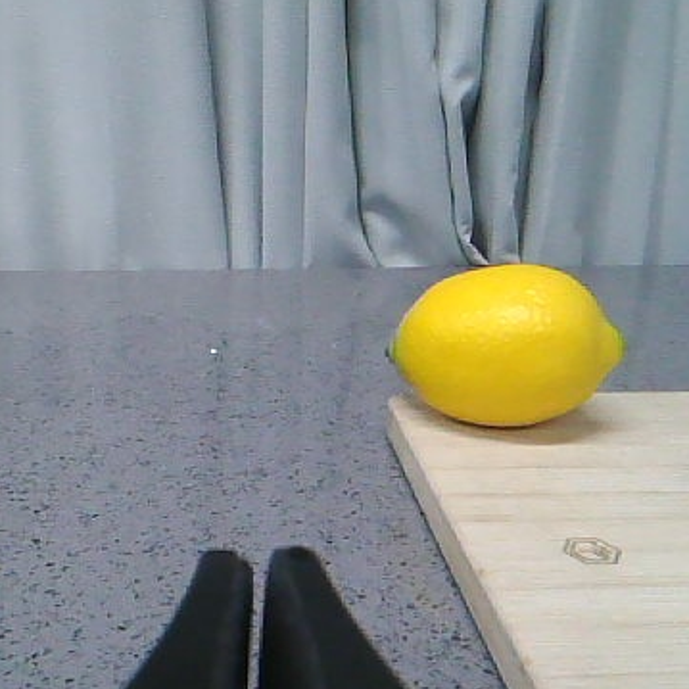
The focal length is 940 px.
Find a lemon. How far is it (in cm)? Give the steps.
Position in the image: (509, 344)
Edge pixels: (440, 411), (573, 278)
Span in pixels = sqrt((573 - 440)^2 + (411 - 278)^2) = 188 px
Real span: about 7.4 cm
Depth = focal length * real span / span in pixels = 940 * 7.4 / 188 = 37.0 cm
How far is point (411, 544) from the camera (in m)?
0.342
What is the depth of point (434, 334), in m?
0.379
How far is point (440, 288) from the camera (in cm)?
39.5
